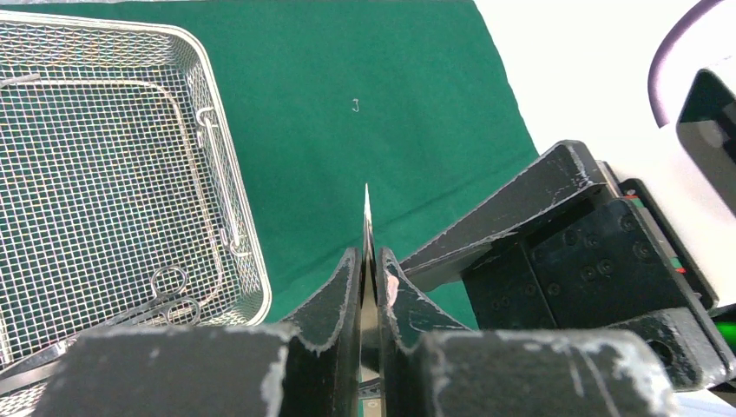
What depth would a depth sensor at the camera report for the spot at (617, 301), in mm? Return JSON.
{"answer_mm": 128}
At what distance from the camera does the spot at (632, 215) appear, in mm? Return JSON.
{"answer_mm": 123}
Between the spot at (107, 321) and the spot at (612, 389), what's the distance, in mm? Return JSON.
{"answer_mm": 356}
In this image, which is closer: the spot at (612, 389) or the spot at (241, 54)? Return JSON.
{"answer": "spot at (612, 389)"}
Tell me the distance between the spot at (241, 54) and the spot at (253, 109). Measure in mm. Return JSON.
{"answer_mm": 61}
